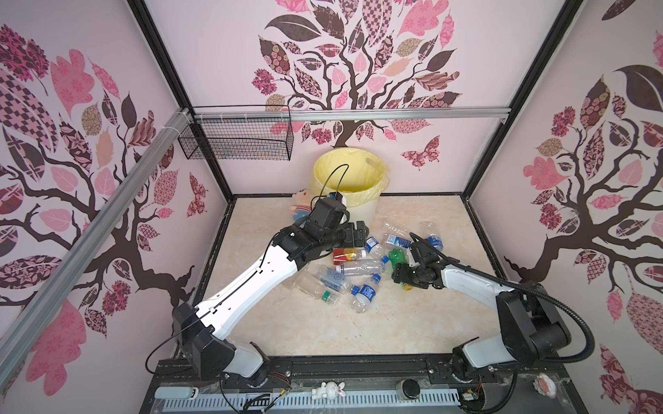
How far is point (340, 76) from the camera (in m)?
0.858
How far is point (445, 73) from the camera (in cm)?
85.9
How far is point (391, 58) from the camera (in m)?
0.820
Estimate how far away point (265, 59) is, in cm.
81.1
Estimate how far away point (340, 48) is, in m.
0.795
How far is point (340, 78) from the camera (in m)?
0.866
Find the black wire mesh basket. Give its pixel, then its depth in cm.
(257, 135), 123.4 cm
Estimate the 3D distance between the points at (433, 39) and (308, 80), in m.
0.415
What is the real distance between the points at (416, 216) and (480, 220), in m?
0.310
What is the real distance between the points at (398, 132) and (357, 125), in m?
0.177
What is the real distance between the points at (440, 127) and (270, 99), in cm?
67.7
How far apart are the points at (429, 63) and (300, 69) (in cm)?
43.0
